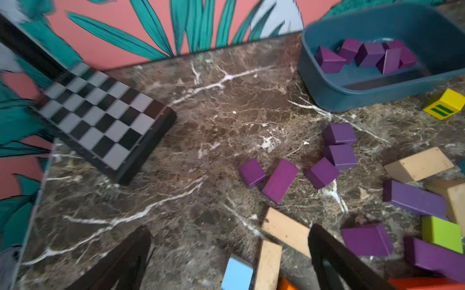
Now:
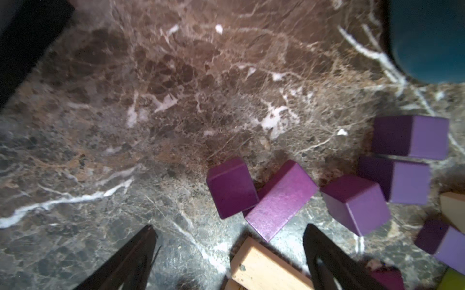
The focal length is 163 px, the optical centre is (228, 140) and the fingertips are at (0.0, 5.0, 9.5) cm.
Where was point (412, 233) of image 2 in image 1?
[378, 194]
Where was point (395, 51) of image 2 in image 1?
[317, 103]
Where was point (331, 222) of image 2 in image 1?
[318, 193]
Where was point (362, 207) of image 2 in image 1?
[320, 170]
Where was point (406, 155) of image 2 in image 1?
[335, 142]
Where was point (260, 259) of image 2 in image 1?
[276, 213]
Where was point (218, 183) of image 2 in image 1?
[243, 171]
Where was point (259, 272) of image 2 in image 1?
[277, 222]
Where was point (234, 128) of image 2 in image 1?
[248, 150]
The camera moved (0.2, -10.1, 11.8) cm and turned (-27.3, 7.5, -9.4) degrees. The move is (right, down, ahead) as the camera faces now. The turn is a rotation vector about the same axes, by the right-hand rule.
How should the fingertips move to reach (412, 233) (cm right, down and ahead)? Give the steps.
Match in image 1: (378, 194)
Lens distortion: small
With the camera's turn undone = (378, 194) rotated by (27.3, -7.5, 9.4) degrees = (332, 132)
Parallax in y = 132 − 233 = -101 px
Pixels from centre = 132 − 140 = -8 px
Depth = (focal length × move down − pixels from centre × move ahead) ÷ parallax = (163 × (-10.1) − (-8) × 11.8) ÷ (-101) = (-1646.3 − (-94.4)) ÷ (-101) = -1551.9 ÷ (-101) = 15.4 cm
Right of the camera ≈ 17.5 cm
Down from the camera ≈ 8.2 cm
Offset = (right, down, depth) − fingertips = (17.5, 8.2, 15.4) − (0.0, 5.0, 9.5) = (17.5, 3.2, 5.9) cm
Between the fingers? no
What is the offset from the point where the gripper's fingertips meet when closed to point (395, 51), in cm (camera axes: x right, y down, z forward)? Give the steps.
Match in image 1: (317, 103)
Lens distortion: small
With the camera's turn undone = (317, 103) rotated by (27.3, -7.5, 9.4) degrees = (320, 28)
Parallax in x = 320 − 395 = -75 px
Pixels from centre = 320 − 228 = 92 px
Depth = (focal length × move right − pixels from centre × move ahead) ÷ parallax = (163 × 0.2 − 92 × 11.8) ÷ (-75) = (32.6 − 1085.6) ÷ (-75) = -1053 ÷ (-75) = 14.0 cm
Right of the camera ≈ 14.4 cm
Down from the camera ≈ -7.2 cm
Offset = (right, down, depth) − fingertips = (14.4, -7.2, 14.0) − (0.0, 5.0, 9.5) = (14.4, -12.2, 4.5) cm
Between the fingers? no
